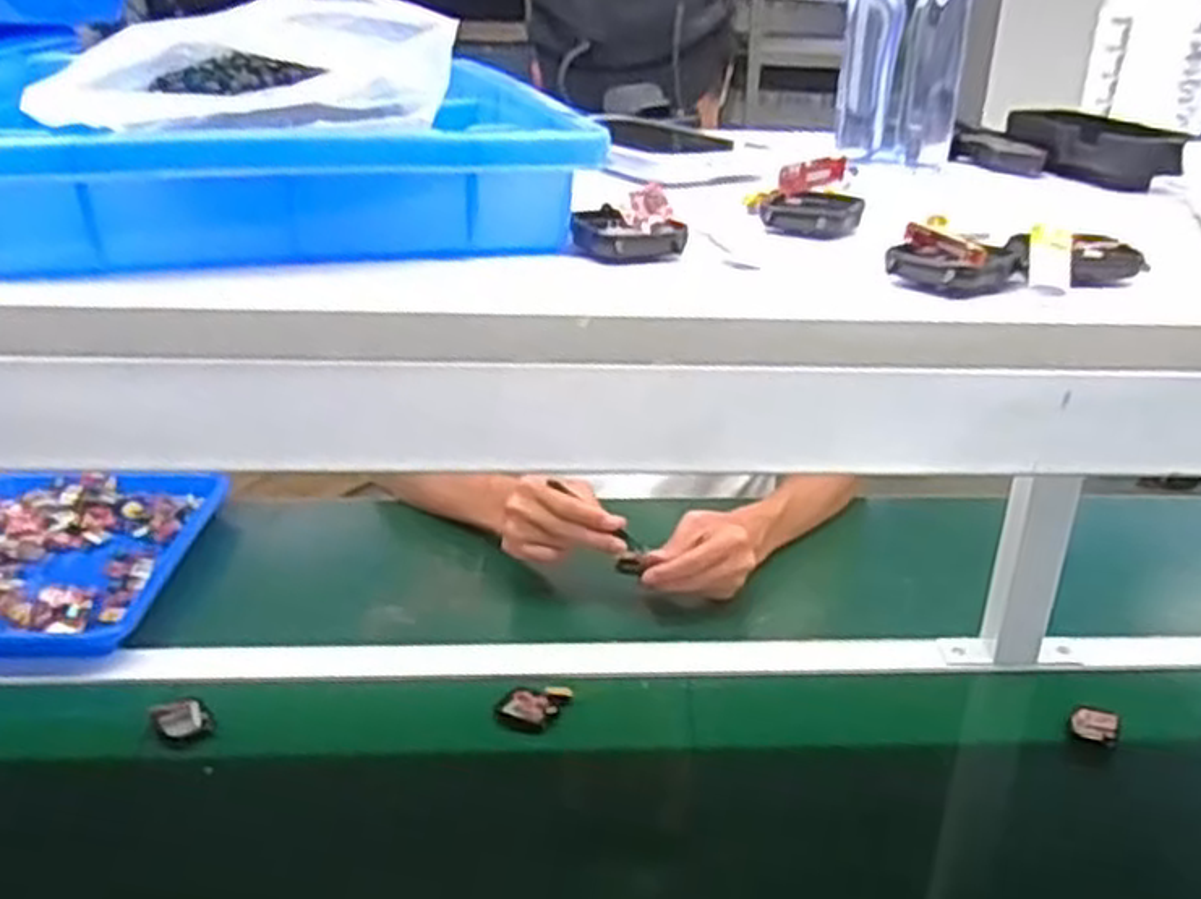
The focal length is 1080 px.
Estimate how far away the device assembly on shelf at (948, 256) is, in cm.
38.5
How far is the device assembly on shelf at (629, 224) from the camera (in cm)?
39.8
